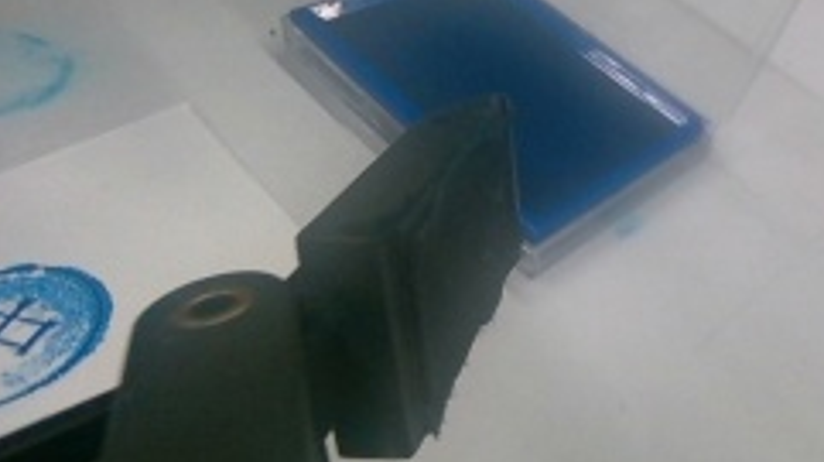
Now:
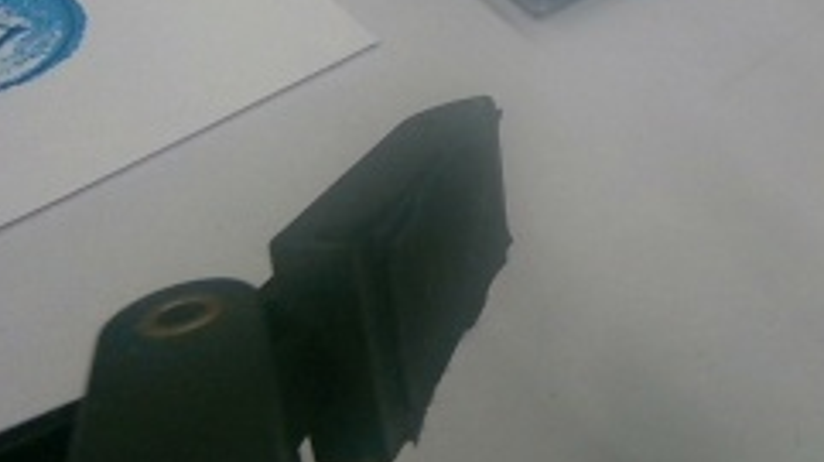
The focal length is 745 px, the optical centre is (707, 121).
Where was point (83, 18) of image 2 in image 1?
[110, 307]
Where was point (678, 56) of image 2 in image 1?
[662, 308]
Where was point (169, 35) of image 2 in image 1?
hidden
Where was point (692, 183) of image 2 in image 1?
[671, 454]
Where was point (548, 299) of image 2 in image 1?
out of view
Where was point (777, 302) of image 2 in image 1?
out of view
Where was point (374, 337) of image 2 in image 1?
on the gripper
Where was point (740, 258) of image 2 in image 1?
out of view
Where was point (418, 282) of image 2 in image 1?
on the gripper
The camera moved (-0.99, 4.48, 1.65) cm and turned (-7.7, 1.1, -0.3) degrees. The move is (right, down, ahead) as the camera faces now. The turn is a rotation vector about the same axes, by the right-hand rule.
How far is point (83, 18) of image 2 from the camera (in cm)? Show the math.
Same point in image 1: (110, 307)
Lens distortion: small
With the camera's turn undone = (110, 307) rotated by (7.7, -1.1, 0.3) degrees = (100, 202)
Disparity in y = 202 - 18 = 184 px
Pixels from centre = 202 - 121 = 81 px
Depth = (focal length * move down - pixels from centre * move ahead) / disparity = (745 * 4.48 - 81 * 1.65) / 184 = (3337.6 - 133.65) / 184 = 3203.95 / 184 = 17.4 cm
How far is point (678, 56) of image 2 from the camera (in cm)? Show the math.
Same point in image 1: (662, 308)
Lens distortion: small
With the camera's turn undone = (662, 308) rotated by (7.7, -1.1, 0.3) degrees = (648, 204)
Disparity in y = 204 - 56 = 148 px
Pixels from centre = 204 - 121 = 83 px
Depth = (focal length * move down - pixels from centre * move ahead) / disparity = (745 * 4.48 - 83 * 1.65) / 148 = (3337.6 - 136.95) / 148 = 3200.65 / 148 = 21.6 cm
